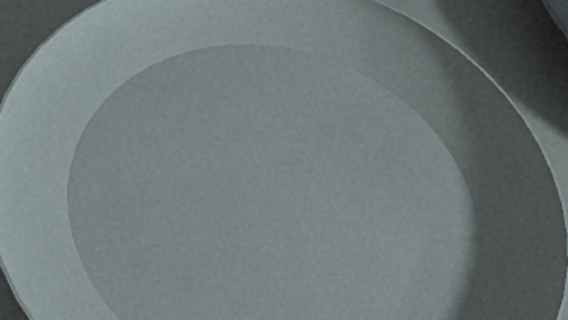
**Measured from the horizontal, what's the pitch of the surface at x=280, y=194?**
~0 degrees.

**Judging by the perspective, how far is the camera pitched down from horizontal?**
~51 degrees.

